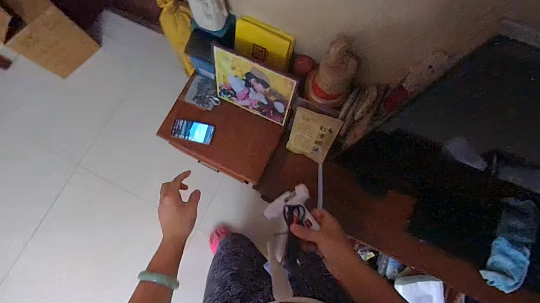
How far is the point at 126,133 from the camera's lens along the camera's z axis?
5.545 ft

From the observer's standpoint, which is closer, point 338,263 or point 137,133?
point 338,263

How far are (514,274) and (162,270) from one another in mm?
1139

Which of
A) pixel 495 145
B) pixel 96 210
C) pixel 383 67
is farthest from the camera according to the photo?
pixel 96 210

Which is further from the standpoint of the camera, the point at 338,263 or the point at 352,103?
the point at 352,103

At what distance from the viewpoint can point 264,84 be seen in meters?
0.82

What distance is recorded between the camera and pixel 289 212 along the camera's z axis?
46.1 centimetres

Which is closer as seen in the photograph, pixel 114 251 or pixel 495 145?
pixel 495 145

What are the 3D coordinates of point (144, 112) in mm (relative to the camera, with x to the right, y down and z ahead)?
(-894, -279, 1768)

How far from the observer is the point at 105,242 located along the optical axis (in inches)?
66.24

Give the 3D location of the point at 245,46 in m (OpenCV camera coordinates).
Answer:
(-0.085, -0.361, 0.854)

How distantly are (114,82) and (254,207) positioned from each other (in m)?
1.33

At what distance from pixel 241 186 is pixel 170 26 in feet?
2.61

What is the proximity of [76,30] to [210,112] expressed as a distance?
1.20 m

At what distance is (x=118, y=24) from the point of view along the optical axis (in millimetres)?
1577

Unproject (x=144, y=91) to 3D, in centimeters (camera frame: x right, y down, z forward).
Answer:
(-89.7, -43.3, 178.2)

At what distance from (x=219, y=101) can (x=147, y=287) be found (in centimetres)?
71.0

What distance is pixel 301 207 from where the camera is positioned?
46.4 centimetres

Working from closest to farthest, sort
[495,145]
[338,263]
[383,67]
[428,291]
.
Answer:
[338,263], [383,67], [495,145], [428,291]

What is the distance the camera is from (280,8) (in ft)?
2.65

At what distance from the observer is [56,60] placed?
1503 mm

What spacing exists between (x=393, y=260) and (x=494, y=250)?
0.35 meters

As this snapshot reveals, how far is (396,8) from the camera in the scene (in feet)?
2.04
